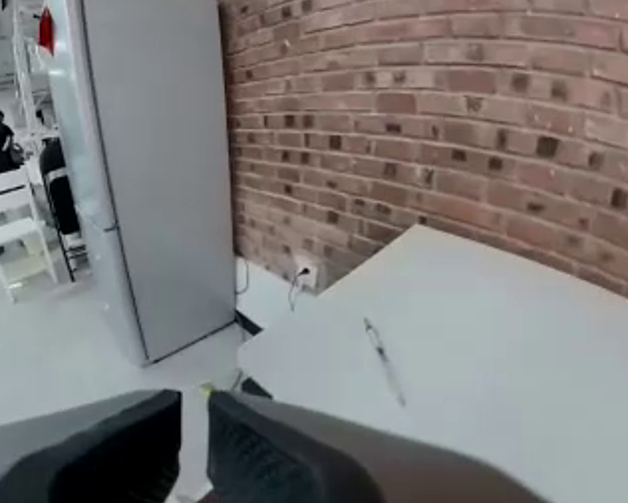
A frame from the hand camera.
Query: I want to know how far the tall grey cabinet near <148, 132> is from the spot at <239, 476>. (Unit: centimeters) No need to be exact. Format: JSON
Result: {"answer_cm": 102}
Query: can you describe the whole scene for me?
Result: a dark two-fingered gripper is in front of a white table with a slim pen-like item lying on it, next to a brick wall. a tall grey fridge-like unit stands to the left, with a plugged-in wall outlet between it and the table. further back on the left there are some chairs on a pale floor.
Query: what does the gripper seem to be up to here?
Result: it looks like it's getting ready to pick something up off the white table, though it isn't holding anything yet.
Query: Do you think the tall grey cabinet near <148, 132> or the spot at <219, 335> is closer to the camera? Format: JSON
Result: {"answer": "tall grey cabinet near <148, 132>"}
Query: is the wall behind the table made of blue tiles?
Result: no, it's reddish brick
